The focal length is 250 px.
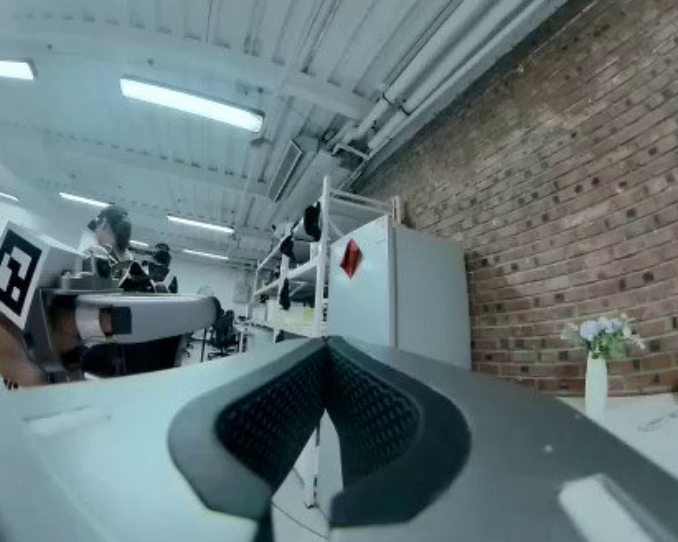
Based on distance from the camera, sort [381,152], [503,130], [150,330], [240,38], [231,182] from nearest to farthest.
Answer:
[150,330] < [503,130] < [240,38] < [381,152] < [231,182]

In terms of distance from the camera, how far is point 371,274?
3.409 ft

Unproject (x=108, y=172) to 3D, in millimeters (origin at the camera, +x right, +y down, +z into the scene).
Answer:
(-3488, -1322, 2696)

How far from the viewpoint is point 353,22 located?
3.671ft

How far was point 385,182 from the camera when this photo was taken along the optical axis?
6.794 feet

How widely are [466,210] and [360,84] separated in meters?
1.309

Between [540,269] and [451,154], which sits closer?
[540,269]

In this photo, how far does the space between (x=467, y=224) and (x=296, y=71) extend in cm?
164.4

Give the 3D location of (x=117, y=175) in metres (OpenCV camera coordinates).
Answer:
(-3.378, -1.302, 2.814)

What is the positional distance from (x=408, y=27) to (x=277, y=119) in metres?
1.385

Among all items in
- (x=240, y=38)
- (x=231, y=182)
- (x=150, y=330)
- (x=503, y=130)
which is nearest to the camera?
(x=150, y=330)

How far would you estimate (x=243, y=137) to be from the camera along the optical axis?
2.270 metres

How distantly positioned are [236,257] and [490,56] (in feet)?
14.427

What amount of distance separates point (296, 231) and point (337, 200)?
630 millimetres

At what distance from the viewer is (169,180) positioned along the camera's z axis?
9.864ft

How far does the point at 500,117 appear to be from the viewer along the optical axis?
41.79 inches

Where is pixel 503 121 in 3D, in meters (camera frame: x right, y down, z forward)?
(0.909, -0.769, 1.046)

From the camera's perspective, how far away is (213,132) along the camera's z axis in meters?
2.166

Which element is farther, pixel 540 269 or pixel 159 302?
pixel 540 269

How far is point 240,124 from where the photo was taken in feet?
5.214

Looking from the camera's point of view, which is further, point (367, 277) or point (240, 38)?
point (240, 38)

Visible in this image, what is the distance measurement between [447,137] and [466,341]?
1.256m

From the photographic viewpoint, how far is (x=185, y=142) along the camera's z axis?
2.302 m
